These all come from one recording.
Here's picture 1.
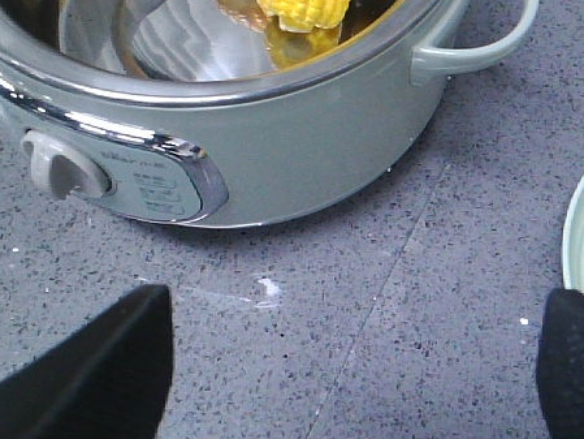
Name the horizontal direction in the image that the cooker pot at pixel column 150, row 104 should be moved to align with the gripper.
right
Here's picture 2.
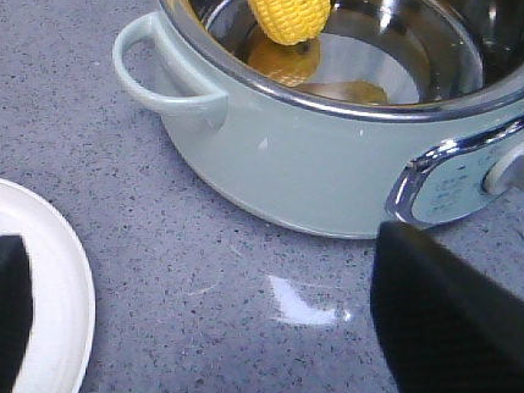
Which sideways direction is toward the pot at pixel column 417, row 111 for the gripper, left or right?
right
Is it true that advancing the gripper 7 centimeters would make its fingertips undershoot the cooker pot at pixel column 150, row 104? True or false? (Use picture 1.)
True.
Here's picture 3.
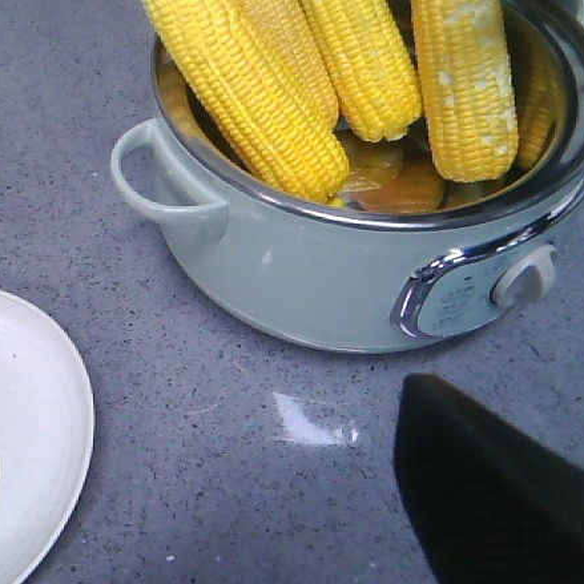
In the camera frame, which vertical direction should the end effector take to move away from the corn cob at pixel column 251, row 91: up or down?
down
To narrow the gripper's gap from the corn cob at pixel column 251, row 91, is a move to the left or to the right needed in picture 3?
right
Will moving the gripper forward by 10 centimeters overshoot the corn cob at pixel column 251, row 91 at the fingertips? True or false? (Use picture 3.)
False.
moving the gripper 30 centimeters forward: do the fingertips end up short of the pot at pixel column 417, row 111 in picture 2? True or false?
False.
